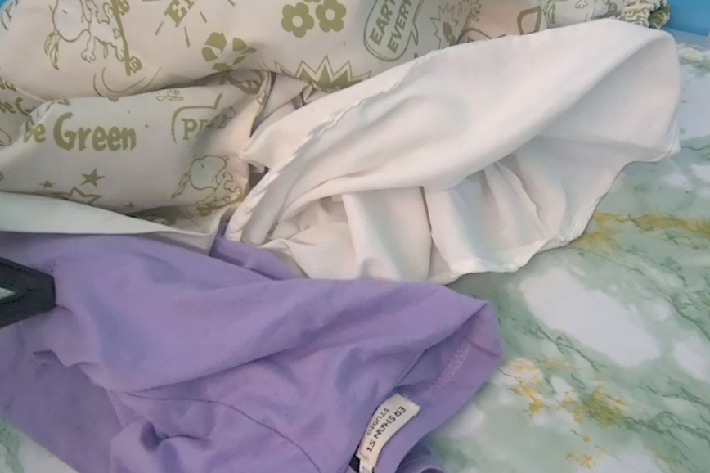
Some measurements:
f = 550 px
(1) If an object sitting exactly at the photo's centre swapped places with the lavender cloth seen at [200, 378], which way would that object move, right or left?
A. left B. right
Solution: A. left
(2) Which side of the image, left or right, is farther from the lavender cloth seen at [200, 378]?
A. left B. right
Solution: B. right
